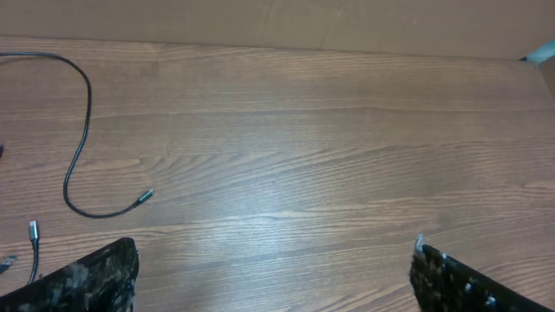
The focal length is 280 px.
The spot at pixel x=69, y=134 is how far from the camera?
19.2 inches

I'd like the distance from the camera to the spot at pixel x=528, y=126.
30.6 inches

Give the depth of the spot at pixel x=15, y=55 relative to the camera.
20.0 inches

Need to know if the spot at pixel x=265, y=206 is further from the camera than the spot at pixel x=540, y=58.
No

What is the distance between the camera and the spot at pixel x=238, y=83?
23.7 inches

